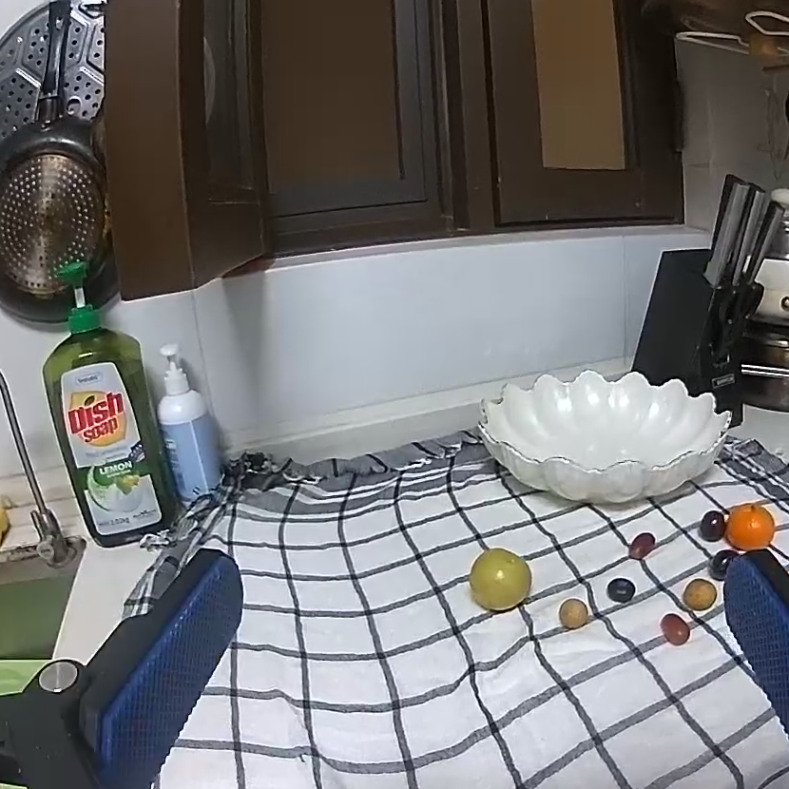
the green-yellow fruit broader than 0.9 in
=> yes
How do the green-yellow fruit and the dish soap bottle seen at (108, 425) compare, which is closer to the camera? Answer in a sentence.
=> The green-yellow fruit is nearer the lens.
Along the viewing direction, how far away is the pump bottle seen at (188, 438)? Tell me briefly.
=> About 22.5 in from the camera.
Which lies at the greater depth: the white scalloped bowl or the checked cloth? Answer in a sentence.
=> The white scalloped bowl is the more distant one.
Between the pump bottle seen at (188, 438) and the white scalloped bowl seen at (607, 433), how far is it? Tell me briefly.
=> Estimated: 19.6 in.
